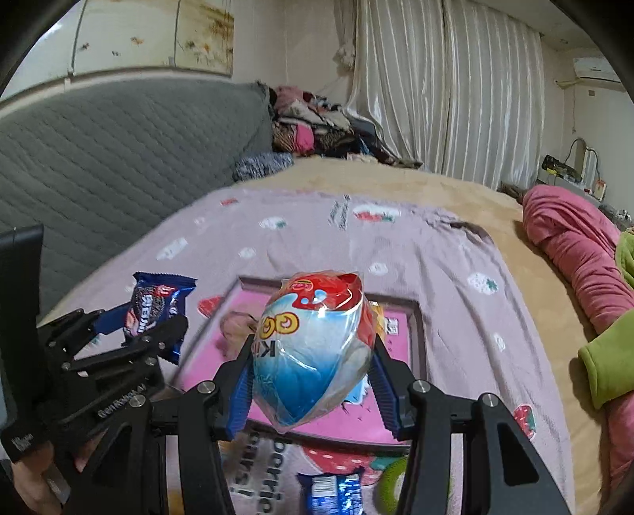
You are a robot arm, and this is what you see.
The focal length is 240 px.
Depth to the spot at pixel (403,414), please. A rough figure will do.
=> It's 6cm away.
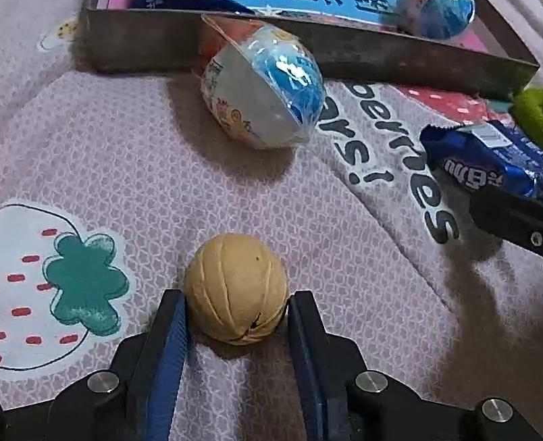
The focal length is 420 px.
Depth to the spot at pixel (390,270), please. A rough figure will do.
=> It's 16cm away.
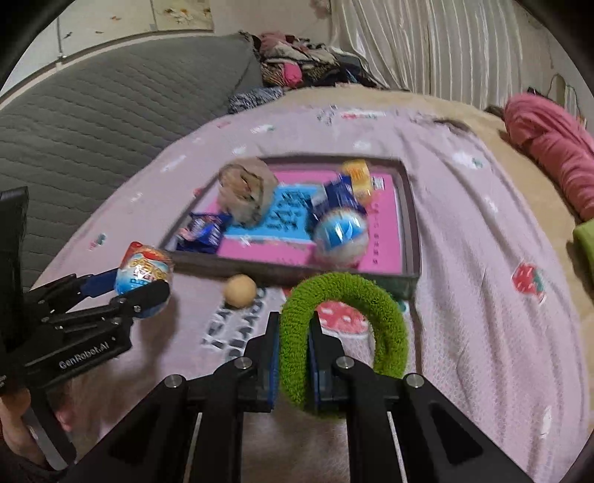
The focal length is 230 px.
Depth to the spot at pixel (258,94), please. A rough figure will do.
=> It's 101cm away.
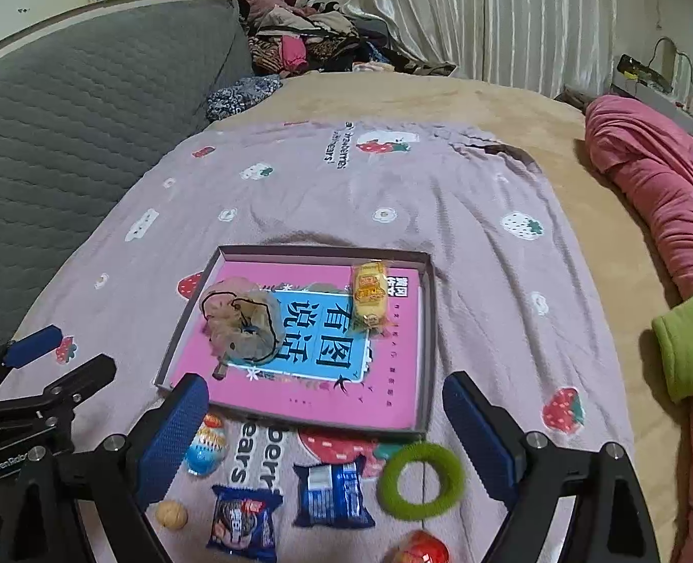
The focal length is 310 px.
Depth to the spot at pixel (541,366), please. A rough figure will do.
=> It's 30cm away.
